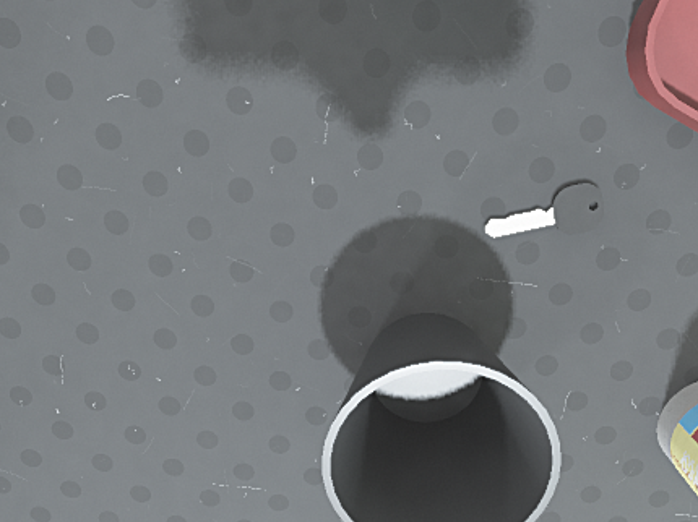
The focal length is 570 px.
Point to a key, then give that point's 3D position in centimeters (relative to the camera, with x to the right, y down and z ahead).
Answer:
(560, 213), at (9.5, -2.1, 25.1)

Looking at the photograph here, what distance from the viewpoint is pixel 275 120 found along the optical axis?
0.252 metres

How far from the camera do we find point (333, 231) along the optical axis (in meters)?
0.263

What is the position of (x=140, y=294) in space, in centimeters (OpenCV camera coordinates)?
(-9.9, 1.7, 27.8)

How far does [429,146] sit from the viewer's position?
25.0 centimetres

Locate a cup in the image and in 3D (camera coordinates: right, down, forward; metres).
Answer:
(439, 441), at (0.044, 0.089, 0.270)

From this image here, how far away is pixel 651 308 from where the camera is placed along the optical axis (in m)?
0.264

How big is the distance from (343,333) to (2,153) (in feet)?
0.560

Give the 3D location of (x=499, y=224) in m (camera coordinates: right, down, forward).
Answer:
(0.068, -0.016, 0.255)

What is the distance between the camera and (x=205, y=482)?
306 millimetres

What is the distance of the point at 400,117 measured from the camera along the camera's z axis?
0.248m

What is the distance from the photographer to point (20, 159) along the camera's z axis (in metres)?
0.263

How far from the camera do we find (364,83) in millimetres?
245
